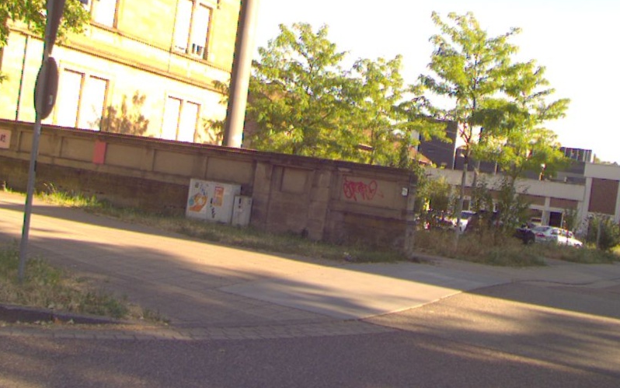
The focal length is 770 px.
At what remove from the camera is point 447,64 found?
2112cm

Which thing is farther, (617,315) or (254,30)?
(254,30)

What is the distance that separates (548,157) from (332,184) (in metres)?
13.5

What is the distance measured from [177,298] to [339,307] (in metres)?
1.86

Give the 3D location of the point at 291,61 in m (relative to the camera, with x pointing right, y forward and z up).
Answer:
(-0.62, 25.57, 4.28)

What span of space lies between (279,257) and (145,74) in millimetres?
17780

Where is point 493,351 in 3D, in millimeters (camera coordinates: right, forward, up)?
(1827, 7687, -1506)

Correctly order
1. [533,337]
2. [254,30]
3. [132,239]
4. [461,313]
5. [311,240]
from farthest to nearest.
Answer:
[254,30]
[311,240]
[132,239]
[461,313]
[533,337]

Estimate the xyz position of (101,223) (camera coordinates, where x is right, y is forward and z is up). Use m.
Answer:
(-3.93, 14.38, -0.53)

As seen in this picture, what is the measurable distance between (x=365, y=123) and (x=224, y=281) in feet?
60.7

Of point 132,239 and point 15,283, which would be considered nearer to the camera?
point 15,283

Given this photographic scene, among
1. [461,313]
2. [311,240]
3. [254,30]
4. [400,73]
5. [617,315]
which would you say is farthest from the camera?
[400,73]

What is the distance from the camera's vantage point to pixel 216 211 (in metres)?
16.2

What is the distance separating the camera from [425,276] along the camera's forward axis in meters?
12.2

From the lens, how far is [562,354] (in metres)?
7.75

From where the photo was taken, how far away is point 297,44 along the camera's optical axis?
2427cm

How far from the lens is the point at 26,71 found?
929 inches

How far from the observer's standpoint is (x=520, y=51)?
2236cm

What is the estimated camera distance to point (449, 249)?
21589 millimetres

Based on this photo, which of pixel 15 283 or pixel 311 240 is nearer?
pixel 15 283

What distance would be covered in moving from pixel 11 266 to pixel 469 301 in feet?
18.9

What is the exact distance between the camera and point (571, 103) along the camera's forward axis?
25544 millimetres

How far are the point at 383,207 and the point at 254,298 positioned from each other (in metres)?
6.43
